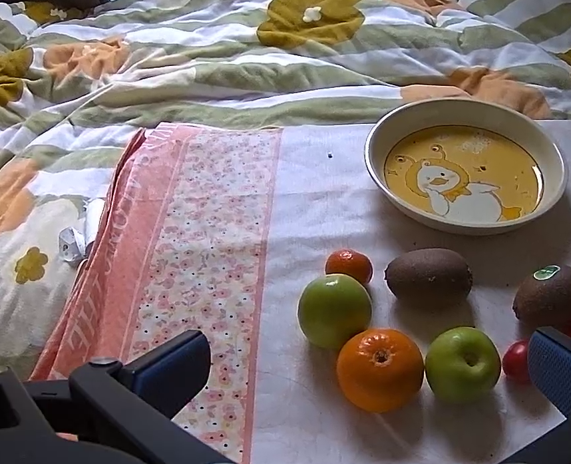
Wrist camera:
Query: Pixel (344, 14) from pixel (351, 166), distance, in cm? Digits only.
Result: 69.7
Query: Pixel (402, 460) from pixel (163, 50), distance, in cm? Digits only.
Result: 106.9
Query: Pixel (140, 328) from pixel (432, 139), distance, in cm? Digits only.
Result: 35.4
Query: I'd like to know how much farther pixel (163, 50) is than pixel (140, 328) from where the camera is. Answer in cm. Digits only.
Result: 70.9
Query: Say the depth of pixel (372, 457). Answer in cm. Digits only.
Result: 30.7
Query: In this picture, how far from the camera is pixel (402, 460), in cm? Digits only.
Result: 30.2
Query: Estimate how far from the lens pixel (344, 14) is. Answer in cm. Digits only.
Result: 105.7
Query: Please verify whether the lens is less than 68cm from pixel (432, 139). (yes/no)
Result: yes
